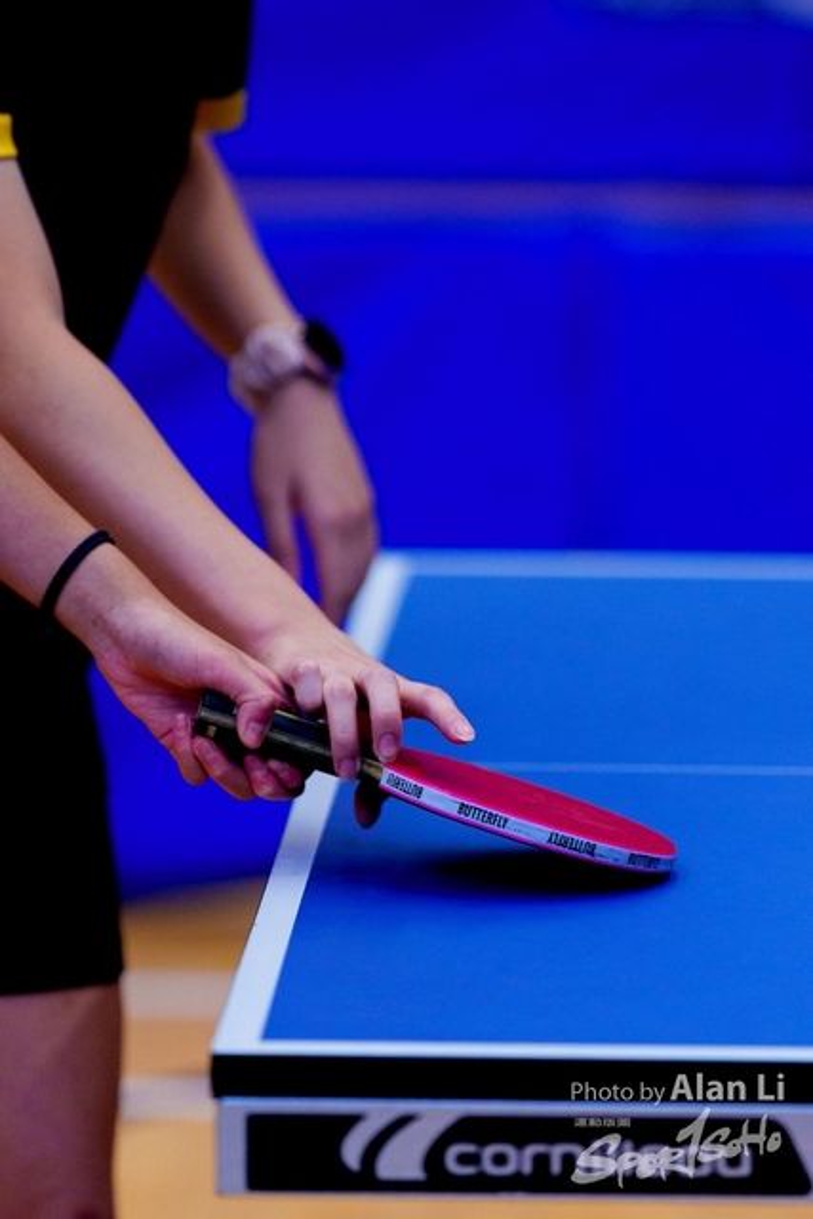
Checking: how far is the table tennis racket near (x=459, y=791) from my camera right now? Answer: ~0.907 meters.
